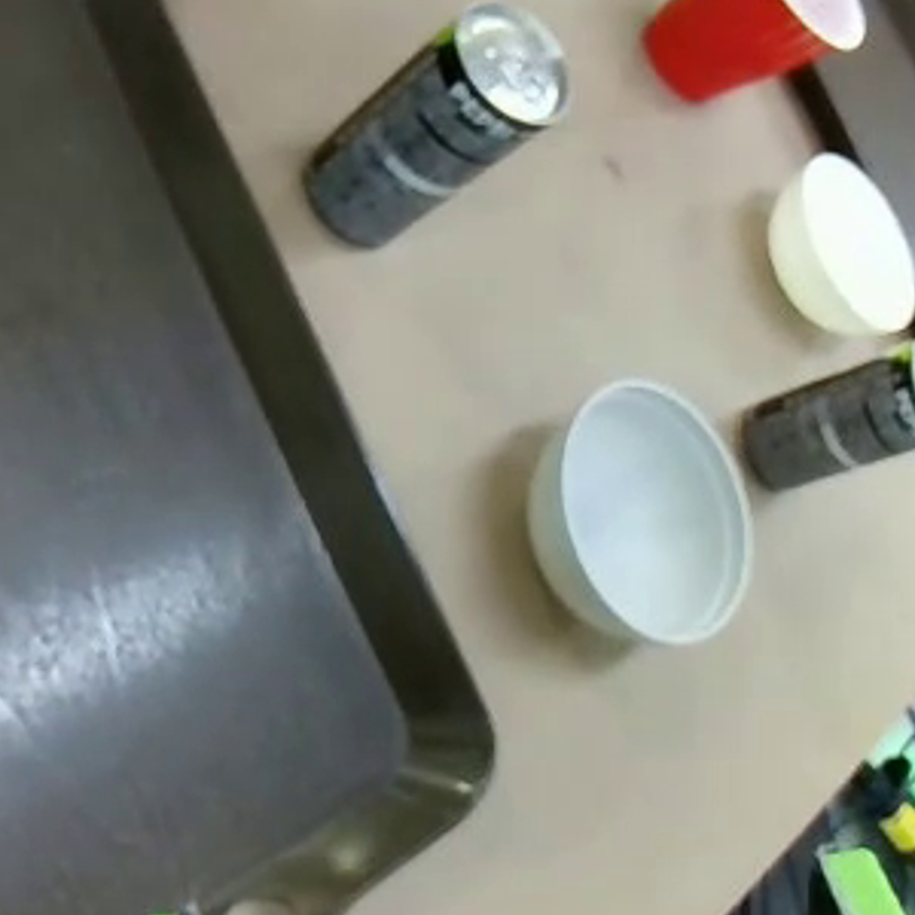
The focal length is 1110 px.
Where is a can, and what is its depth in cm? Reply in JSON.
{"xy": [483, 83], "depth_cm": 35.7}
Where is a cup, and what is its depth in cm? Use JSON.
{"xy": [770, 7], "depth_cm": 54.6}
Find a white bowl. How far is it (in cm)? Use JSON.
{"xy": [638, 513], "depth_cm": 50.5}
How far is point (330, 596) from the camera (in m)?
0.40
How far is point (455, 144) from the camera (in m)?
0.38
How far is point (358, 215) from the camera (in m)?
0.43
